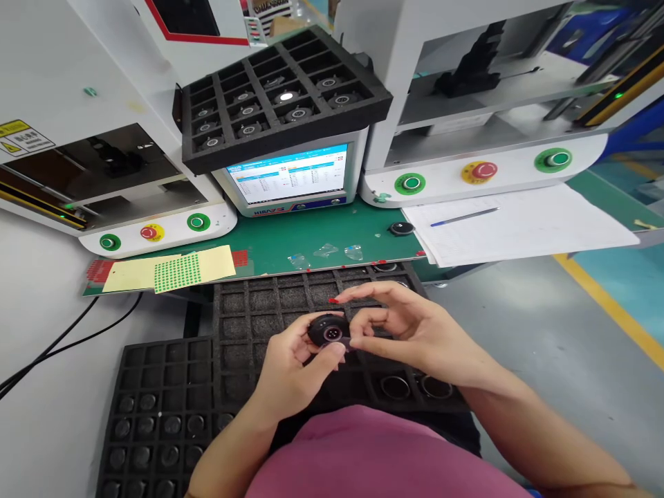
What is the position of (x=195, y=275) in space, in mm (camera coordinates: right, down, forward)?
(-320, 83, 462)

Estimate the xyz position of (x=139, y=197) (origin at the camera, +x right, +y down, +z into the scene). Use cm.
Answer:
(-49.3, -18.2, 46.6)

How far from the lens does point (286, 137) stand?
1.037 ft

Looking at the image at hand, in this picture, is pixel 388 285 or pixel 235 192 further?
pixel 235 192

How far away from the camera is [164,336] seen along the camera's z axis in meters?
0.720

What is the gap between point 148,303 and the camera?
2.180 feet

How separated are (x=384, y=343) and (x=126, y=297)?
2.817ft

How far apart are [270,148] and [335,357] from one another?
1.188 ft

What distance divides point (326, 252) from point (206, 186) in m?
0.318

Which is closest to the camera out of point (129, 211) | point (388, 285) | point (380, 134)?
point (388, 285)

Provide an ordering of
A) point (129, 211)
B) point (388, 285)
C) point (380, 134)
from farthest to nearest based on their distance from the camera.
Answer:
point (129, 211), point (380, 134), point (388, 285)

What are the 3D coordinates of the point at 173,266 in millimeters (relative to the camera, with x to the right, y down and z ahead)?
(-394, 58, 474)

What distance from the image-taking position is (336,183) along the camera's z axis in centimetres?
48.3

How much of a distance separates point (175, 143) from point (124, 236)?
363 mm

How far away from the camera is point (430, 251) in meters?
0.506

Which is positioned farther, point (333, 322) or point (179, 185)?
point (179, 185)

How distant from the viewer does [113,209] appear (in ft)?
1.476

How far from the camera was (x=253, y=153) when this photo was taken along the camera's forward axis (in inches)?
12.79

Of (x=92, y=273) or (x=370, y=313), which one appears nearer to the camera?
(x=370, y=313)

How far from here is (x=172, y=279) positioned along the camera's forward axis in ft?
1.479

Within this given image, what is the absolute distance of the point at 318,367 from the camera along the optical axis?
186 mm

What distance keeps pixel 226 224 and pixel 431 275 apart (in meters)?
0.872

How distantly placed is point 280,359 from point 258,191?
410mm
